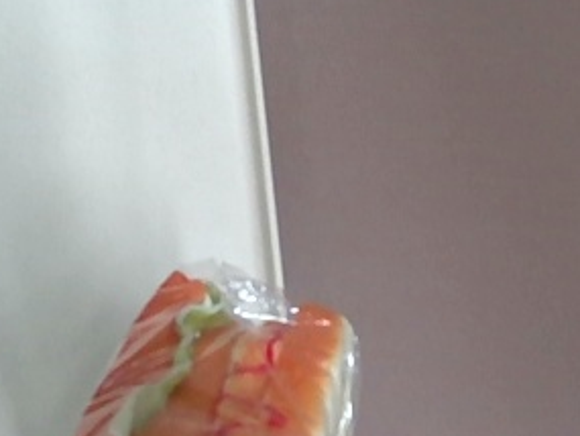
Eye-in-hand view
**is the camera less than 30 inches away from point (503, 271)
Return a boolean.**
True

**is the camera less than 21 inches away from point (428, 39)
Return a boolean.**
True

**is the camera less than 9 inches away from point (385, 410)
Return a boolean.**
False

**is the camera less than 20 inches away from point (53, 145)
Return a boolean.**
True

